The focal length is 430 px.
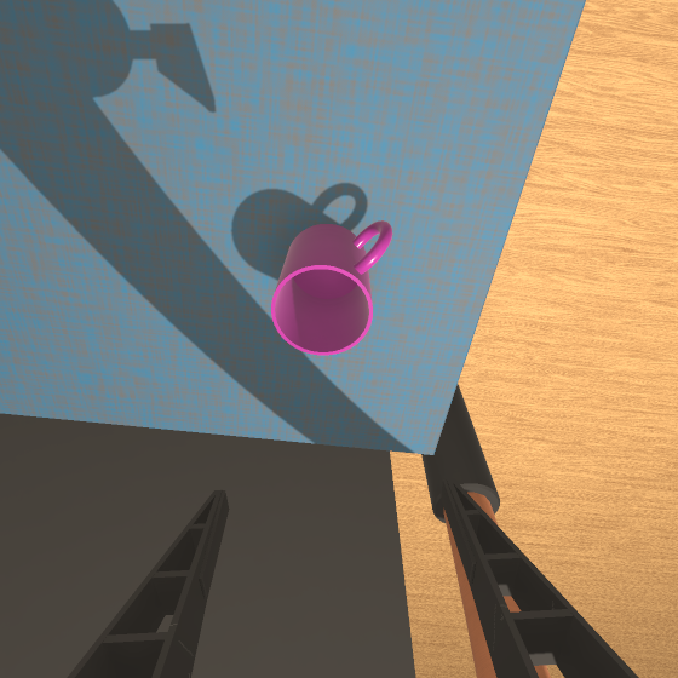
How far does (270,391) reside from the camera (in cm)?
49.6

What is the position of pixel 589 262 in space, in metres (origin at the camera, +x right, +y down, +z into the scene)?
(0.647, -0.199, 1.101)

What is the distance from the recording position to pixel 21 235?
0.40 m

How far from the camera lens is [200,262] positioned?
0.41 m

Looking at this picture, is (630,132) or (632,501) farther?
(632,501)

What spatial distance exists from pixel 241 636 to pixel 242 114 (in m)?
0.63

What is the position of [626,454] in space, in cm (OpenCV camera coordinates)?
(98.9, 39.8, 146.4)

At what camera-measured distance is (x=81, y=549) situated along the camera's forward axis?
25.34 inches

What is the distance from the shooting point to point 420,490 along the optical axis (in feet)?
5.18

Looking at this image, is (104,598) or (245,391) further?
(104,598)

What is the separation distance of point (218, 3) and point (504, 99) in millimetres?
227

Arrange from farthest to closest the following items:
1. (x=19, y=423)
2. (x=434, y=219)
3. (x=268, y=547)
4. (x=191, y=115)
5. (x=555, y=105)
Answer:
(x=555, y=105) → (x=19, y=423) → (x=268, y=547) → (x=434, y=219) → (x=191, y=115)

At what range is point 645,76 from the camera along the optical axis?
887mm

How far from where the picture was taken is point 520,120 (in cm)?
34.5

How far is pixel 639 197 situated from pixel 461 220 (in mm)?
901

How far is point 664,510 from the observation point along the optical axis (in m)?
1.61

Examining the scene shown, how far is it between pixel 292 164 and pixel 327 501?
59.8cm
